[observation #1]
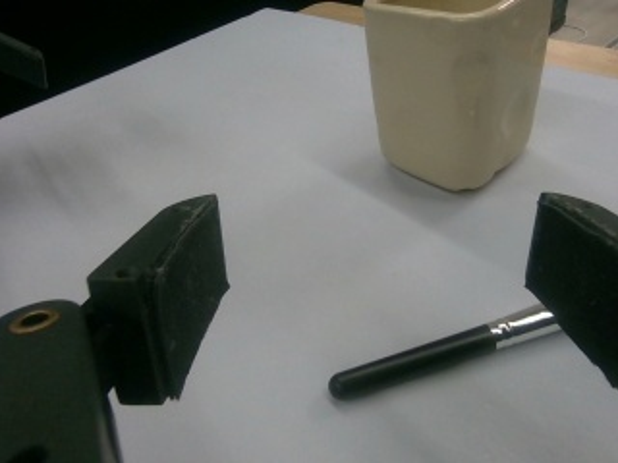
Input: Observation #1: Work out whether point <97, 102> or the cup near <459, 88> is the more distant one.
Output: Point <97, 102>
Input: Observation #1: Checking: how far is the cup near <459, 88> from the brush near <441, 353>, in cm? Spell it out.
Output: Thirteen centimetres
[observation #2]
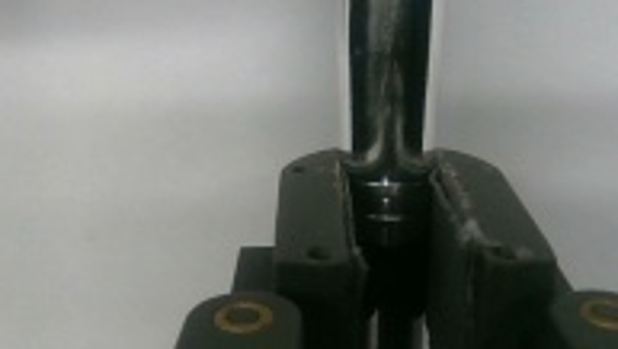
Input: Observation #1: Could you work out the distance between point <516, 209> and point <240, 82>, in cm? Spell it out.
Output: Thirty-three centimetres
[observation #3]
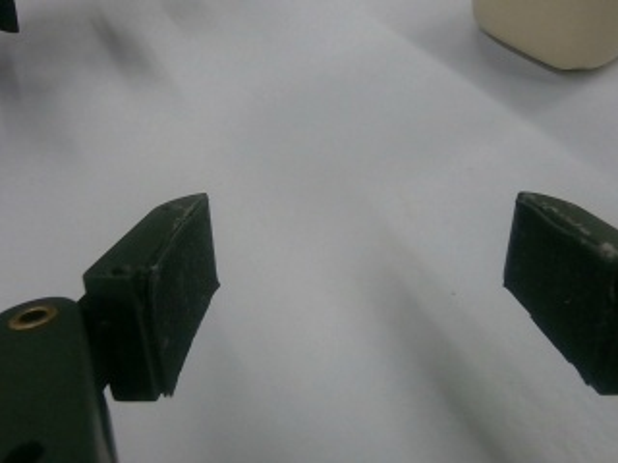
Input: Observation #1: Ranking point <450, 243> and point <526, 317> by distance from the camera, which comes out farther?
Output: Point <450, 243>
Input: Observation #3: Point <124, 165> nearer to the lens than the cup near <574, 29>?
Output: No
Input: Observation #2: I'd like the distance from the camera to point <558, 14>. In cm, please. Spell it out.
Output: Twelve centimetres
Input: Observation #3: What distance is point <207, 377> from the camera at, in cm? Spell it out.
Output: Sixteen centimetres
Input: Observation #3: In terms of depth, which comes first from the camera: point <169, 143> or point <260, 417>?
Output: Point <260, 417>
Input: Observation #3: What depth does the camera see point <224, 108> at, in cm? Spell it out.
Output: Twenty-five centimetres
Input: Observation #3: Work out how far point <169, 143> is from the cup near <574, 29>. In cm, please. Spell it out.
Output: Twenty-one centimetres
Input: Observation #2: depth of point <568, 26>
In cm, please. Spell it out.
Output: Twelve centimetres
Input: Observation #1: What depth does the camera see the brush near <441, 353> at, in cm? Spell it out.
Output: Eighteen centimetres
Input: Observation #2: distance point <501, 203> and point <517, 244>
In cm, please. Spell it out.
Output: One centimetre
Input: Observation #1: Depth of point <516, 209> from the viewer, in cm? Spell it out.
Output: Twenty-four centimetres
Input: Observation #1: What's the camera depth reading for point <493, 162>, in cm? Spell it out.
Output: Twenty-four centimetres
